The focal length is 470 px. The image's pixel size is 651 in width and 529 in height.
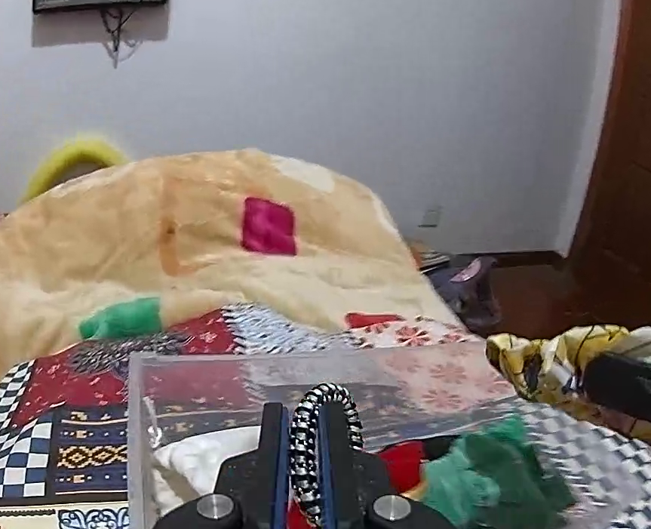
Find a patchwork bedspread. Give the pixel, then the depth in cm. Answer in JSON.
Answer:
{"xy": [42, 416], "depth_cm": 27.5}

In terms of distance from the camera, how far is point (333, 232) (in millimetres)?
728

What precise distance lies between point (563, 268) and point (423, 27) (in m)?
1.423

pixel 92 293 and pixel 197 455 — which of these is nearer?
pixel 197 455

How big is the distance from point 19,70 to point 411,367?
4.573 ft

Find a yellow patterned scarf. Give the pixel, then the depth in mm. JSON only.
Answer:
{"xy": [555, 364], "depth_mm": 148}

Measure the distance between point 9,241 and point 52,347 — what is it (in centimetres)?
23.0

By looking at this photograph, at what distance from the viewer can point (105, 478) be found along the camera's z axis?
23.6 cm

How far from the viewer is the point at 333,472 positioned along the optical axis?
8.8 cm

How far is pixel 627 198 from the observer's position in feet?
5.836

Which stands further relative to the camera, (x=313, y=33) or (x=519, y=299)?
(x=519, y=299)

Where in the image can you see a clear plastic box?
[185, 371]

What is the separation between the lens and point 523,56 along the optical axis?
1671 millimetres

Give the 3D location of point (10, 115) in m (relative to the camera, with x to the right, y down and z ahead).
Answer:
(-0.941, -0.472, 1.118)

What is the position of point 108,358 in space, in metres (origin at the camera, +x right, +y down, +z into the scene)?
(-0.190, 0.080, 0.367)

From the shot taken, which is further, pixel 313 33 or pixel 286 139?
pixel 286 139

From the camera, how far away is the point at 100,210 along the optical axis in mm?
604

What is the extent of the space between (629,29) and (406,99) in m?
1.257

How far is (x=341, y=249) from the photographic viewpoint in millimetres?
720

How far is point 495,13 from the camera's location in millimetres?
1545

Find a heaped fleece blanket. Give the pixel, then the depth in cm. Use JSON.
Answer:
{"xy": [185, 235], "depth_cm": 61.7}
